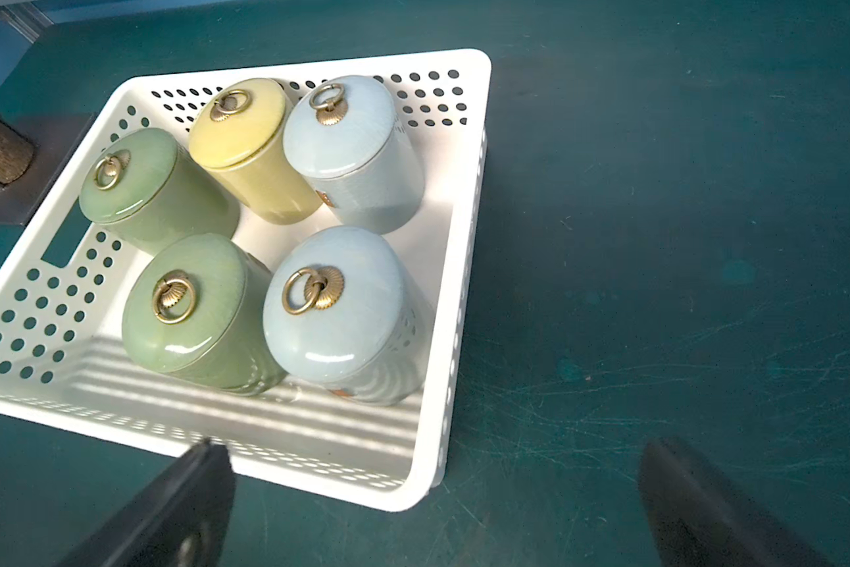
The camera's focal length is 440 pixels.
The horizontal direction the green canister seen at (192, 328) must move in the image to reach the basket seen at (39, 364) is left.
If the green canister seen at (192, 328) were picked up and set down at the blue canister seen at (345, 139), it would have traveled across the image to the right.
the on-screen vertical direction for getting the basket seen at (39, 364) to the blue canister seen at (345, 139) is up
The way the blue canister seen at (345, 139) must go, vertically in the frame, to land at the green canister seen at (192, 328) is down.
